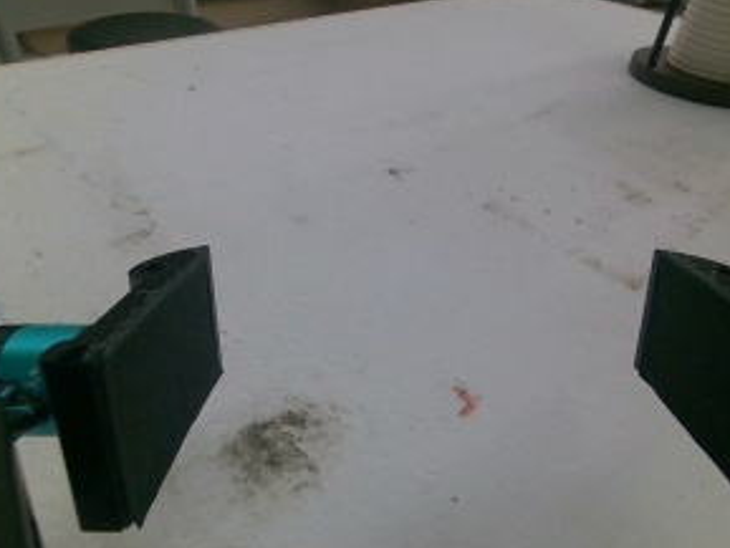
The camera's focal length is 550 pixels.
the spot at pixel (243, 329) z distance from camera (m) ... 0.177
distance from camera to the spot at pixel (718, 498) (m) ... 0.138
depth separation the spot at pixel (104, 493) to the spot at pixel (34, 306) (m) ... 0.112
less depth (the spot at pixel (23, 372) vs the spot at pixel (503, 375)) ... spot at pixel (23, 372)
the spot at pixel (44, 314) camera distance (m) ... 0.178
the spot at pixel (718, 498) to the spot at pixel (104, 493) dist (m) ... 0.144
